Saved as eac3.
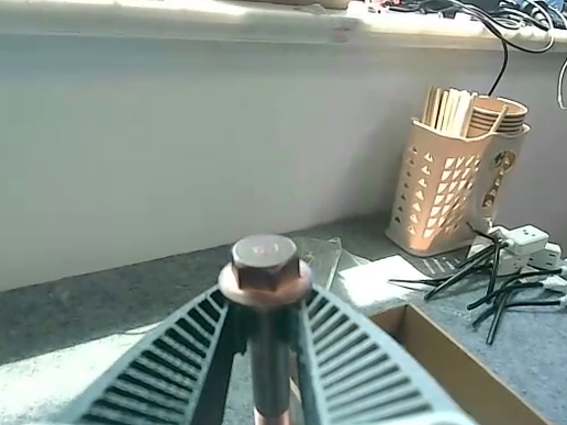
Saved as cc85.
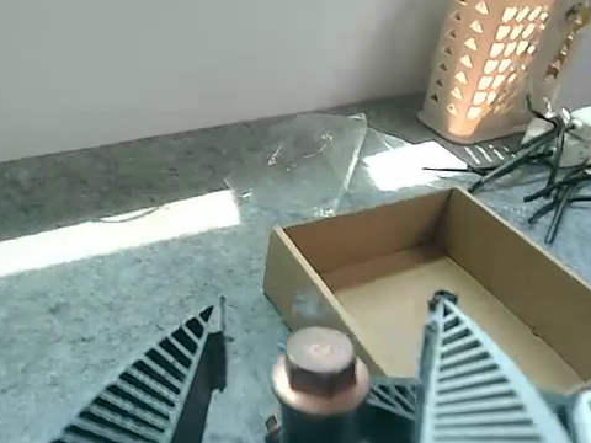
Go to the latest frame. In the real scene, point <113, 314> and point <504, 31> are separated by 16.9 in, point to point.
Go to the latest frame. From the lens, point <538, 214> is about 19.5 in away.
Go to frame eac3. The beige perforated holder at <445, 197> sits 24.0 in from the camera.
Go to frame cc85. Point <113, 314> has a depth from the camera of 12.8 in.
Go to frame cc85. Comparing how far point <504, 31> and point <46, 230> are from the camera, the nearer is point <46, 230>.
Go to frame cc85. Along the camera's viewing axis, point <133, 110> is 19.0 in out.
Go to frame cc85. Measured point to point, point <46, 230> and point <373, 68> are 15.8 in apart.
